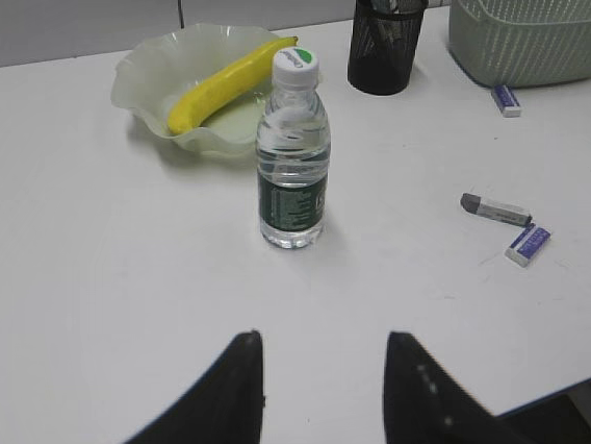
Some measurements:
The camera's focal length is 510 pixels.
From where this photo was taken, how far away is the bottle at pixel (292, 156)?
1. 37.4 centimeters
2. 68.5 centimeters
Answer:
1
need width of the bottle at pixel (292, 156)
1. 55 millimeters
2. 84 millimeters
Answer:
1
